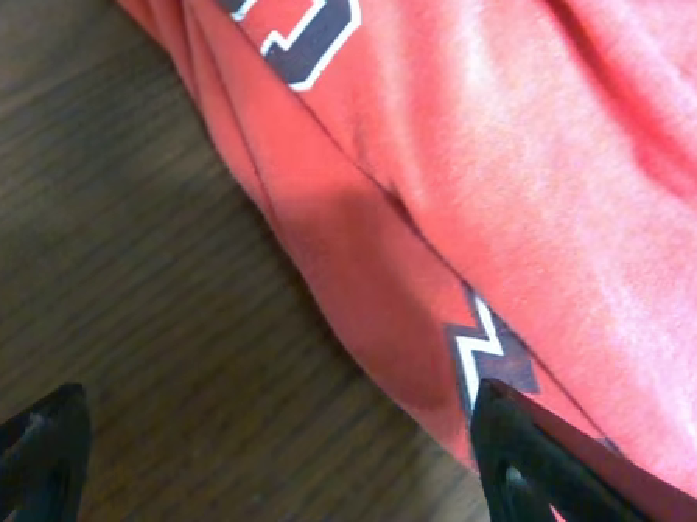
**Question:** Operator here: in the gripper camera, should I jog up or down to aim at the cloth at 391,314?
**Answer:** Up, toward the cloth at 391,314.

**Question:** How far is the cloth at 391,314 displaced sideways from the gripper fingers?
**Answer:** Close to 1.0 inches to the right.

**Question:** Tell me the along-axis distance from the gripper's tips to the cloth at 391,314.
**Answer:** Estimated 0.9 inches.

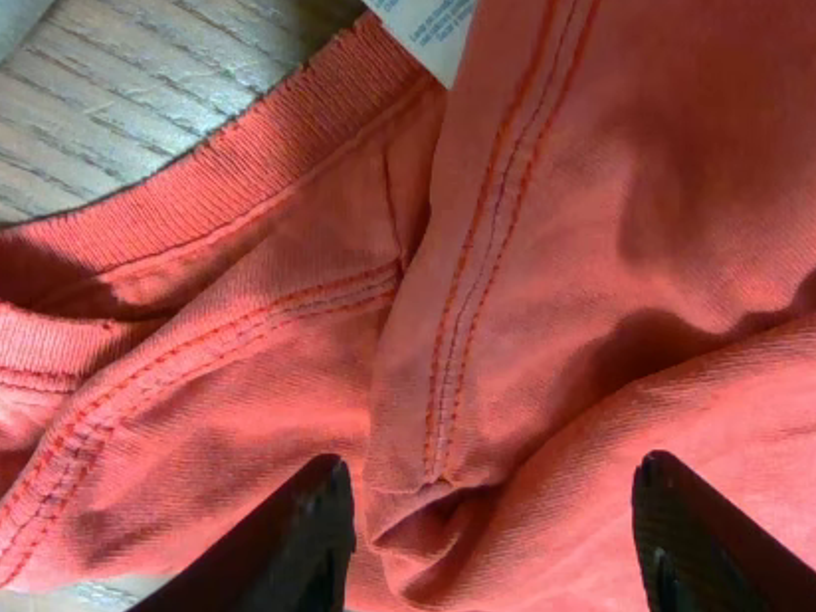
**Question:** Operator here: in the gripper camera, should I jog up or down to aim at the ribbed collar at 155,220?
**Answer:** Up, toward the ribbed collar at 155,220.

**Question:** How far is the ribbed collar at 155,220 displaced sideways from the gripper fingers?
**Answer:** Close to 2.4 inches to the left.

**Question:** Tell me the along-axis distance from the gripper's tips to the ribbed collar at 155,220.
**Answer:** Estimated 1.5 inches.

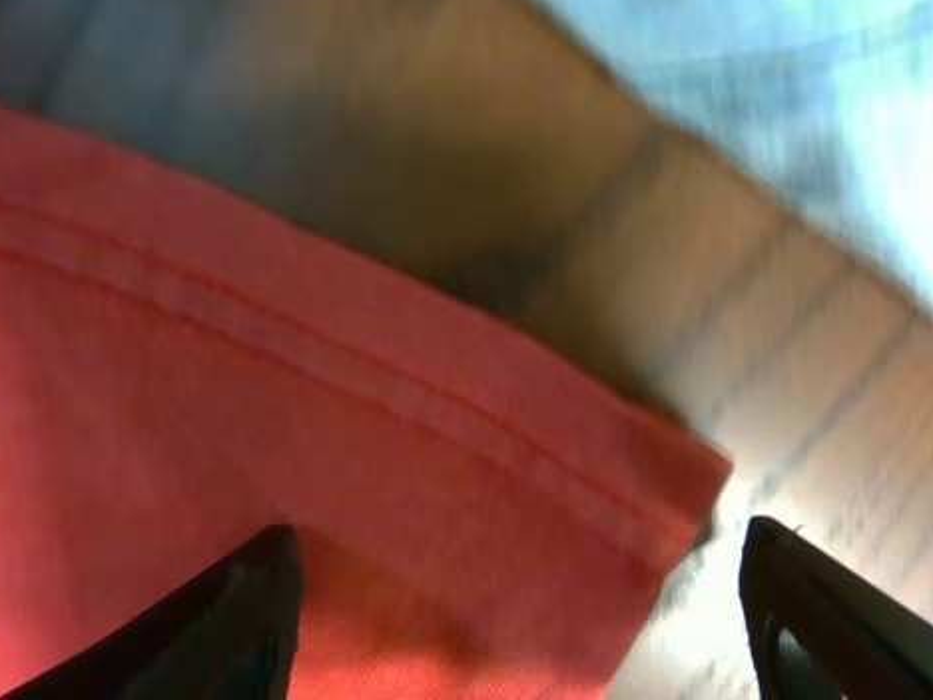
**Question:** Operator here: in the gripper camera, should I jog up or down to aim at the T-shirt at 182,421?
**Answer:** Up, toward the T-shirt at 182,421.

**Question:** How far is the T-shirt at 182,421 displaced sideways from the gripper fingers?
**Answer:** Close to 1.9 inches to the left.

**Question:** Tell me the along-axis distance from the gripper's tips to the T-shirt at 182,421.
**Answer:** Estimated 0.3 inches.

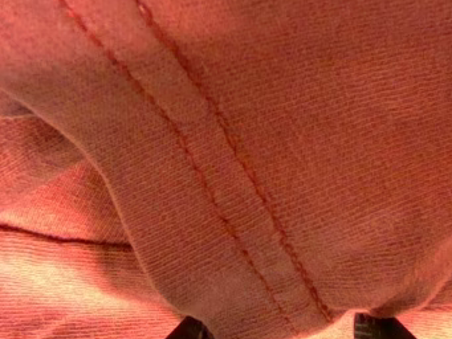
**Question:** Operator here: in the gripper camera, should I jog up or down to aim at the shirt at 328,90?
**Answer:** Up, toward the shirt at 328,90.

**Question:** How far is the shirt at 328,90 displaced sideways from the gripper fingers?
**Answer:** Close to 0.3 inches to the right.

